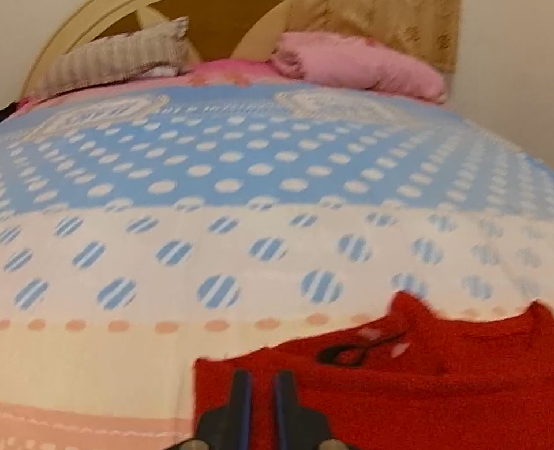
Distance of the bed located at column 96, row 359 from the lens, in millimetres? Reply in plain English.
Looking through the camera, the bed located at column 96, row 359 is about 182 mm away.
How much further away from here is the point at column 75, row 205 than the point at column 512, row 419, in millimetres? Reply in plain English.
The distance from the camera to the point at column 75, row 205 minus the distance to the point at column 512, row 419 comes out to 200 mm.
Please determine how far apart the point at column 5, row 134 and the bed located at column 96, row 359 are. In millimetres, please. Reply in plain English.
A string stretched from the point at column 5, row 134 to the bed located at column 96, row 359 would measure 846 mm.
What's the straight distance from the point at column 474, row 308 over to the point at column 75, row 205, in millimetres? Reply in plain English.
A straight line from the point at column 474, row 308 to the point at column 75, row 205 would be 396 mm long.
How long would a straight line from the point at column 105, row 247 to the point at column 365, row 292 be, in millimetres? Reply in plain English.
The distance separating the point at column 105, row 247 and the point at column 365, row 292 is roughly 213 mm.
